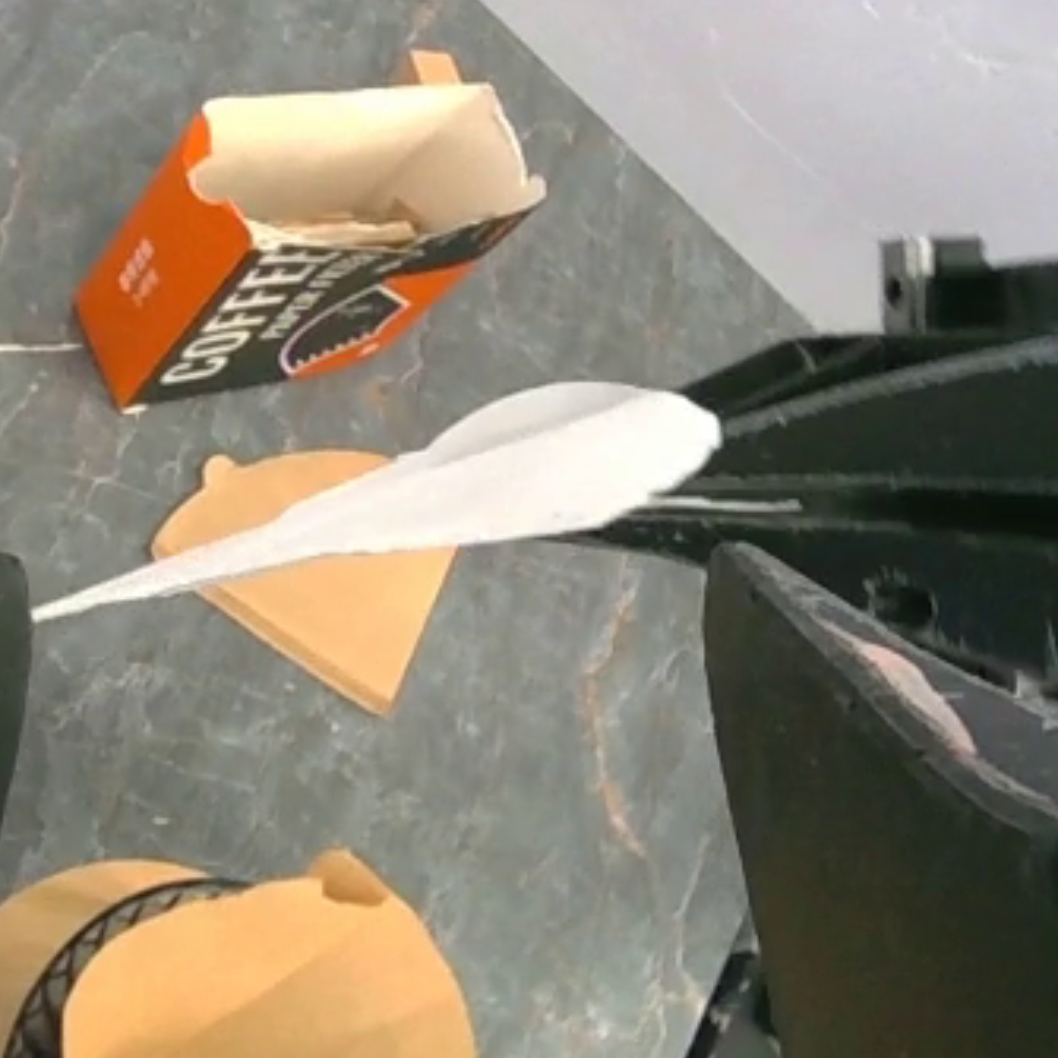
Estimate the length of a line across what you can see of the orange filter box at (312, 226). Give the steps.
Real size ≈ 17.5 cm
Opposite edges: (85, 279), (528, 177)
Apparent size = √((528 − 85)² + (279 − 177)²) = 455 px
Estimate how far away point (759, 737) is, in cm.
12.6
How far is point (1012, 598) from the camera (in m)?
0.19
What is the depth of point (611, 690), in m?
0.60
